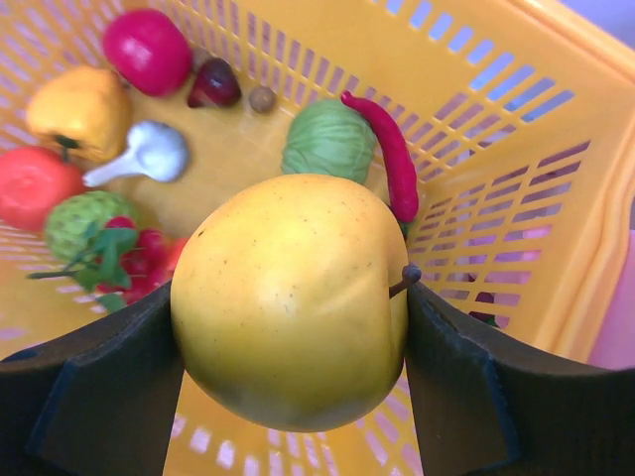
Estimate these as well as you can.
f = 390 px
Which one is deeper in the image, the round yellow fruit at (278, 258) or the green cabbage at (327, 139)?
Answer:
green cabbage
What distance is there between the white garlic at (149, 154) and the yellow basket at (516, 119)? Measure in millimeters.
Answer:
330
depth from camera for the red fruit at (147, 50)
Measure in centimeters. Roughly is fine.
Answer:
35
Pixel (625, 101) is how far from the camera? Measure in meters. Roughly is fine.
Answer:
0.22
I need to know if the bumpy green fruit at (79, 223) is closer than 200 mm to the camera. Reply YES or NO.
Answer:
NO
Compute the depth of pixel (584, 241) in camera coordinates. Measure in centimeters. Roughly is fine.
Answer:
20
